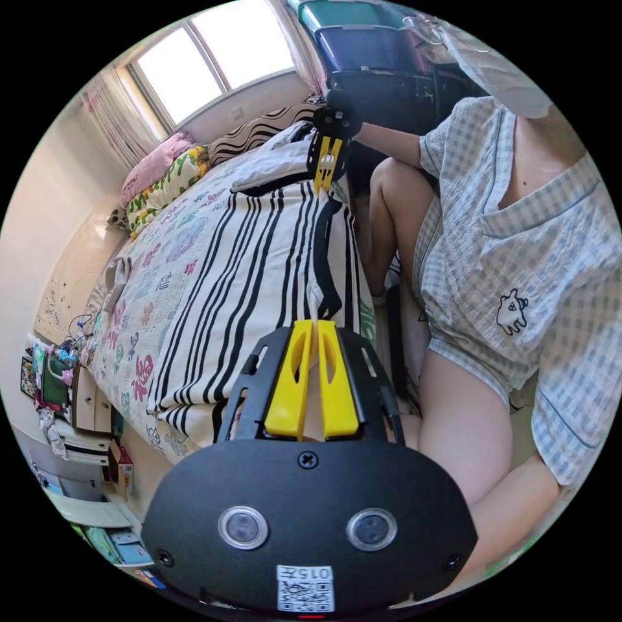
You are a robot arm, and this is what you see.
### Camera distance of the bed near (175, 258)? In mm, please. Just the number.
434

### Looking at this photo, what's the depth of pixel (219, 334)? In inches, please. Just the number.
10.0

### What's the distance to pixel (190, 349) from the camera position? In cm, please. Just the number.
26.5

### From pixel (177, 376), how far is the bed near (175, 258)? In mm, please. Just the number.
382

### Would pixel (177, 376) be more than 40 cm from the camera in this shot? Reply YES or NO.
NO

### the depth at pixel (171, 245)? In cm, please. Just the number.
49.4

